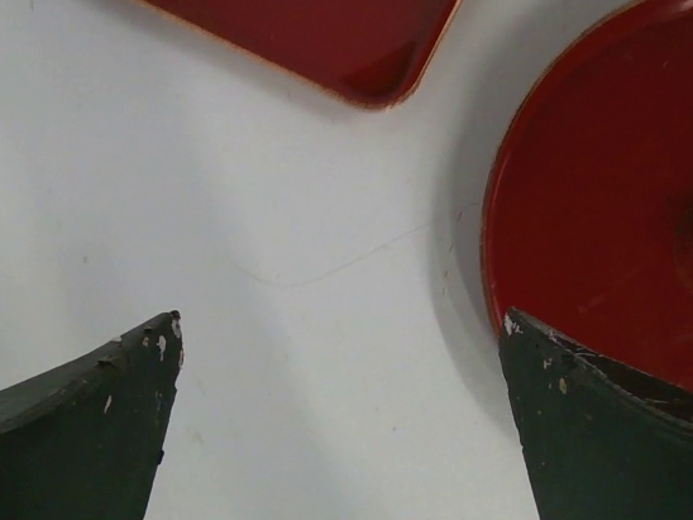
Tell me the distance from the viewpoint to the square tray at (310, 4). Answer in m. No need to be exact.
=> I'd say 0.33 metres.
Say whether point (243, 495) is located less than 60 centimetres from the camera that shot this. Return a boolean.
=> True
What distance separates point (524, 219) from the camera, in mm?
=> 318 millimetres, roughly.
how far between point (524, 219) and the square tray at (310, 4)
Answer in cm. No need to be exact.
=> Estimated: 18 centimetres.
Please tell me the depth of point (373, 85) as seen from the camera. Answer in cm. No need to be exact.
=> 33 centimetres.
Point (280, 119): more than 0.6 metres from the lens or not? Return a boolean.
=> False
